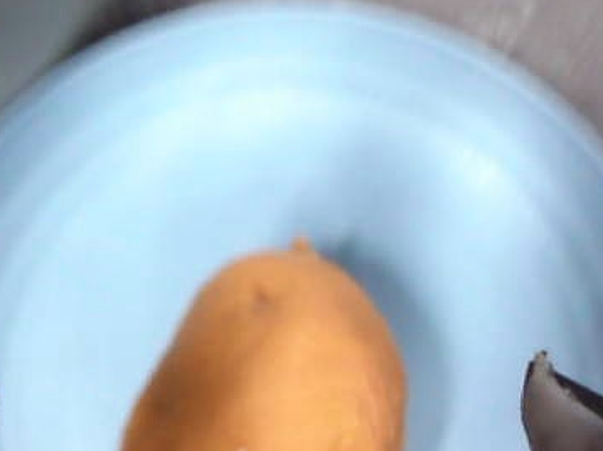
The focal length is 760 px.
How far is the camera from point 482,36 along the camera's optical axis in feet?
0.753

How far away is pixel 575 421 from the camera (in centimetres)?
11.6

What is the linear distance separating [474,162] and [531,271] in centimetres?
3.3

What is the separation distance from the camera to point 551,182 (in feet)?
0.667

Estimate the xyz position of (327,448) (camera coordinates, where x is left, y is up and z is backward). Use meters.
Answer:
(-0.005, -0.044, -0.149)

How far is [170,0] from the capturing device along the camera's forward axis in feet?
0.786

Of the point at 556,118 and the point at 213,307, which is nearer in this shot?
the point at 213,307

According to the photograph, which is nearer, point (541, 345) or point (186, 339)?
point (186, 339)

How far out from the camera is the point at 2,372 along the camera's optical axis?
20.7cm

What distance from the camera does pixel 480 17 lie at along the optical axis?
9.10 inches

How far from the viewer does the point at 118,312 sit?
211 mm

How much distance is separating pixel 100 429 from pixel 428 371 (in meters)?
0.090

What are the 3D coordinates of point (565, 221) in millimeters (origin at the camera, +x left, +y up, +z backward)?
(-69, 1, -203)

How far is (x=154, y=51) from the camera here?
21.0 cm

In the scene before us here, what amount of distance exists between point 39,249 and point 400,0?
0.429 feet

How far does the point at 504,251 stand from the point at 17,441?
0.142 m

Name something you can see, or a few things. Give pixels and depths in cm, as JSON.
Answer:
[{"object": "light-blue plate", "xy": [501, 206], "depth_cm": 21.0}, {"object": "golden-brown potato", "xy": [266, 445], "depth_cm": 14.7}]

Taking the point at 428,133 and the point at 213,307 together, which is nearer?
the point at 213,307
